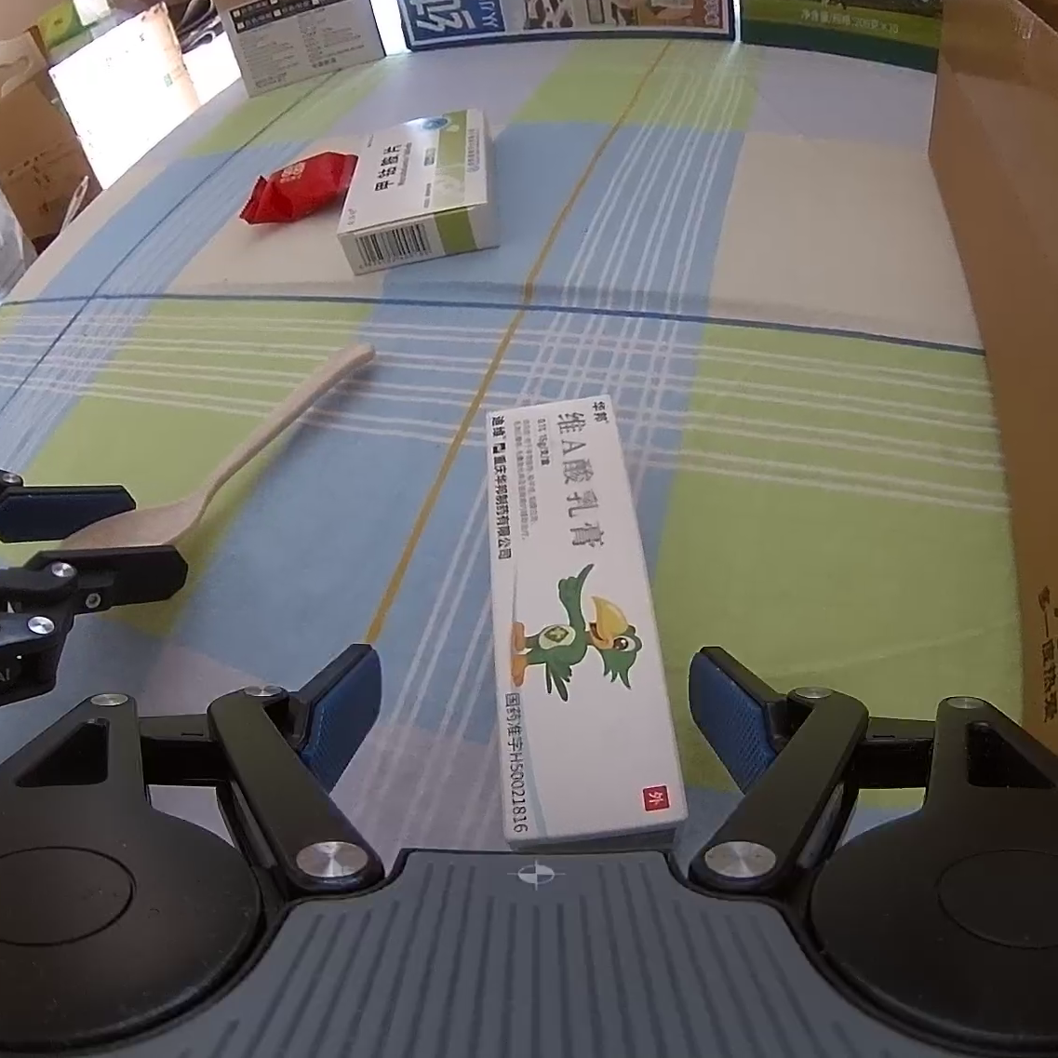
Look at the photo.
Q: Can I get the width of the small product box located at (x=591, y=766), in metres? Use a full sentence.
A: Side to side, the width of the small product box located at (x=591, y=766) is about 0.038 metres.
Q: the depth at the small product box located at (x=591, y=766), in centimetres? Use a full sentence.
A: The camera is separated from the small product box located at (x=591, y=766) by 14.0 centimetres.
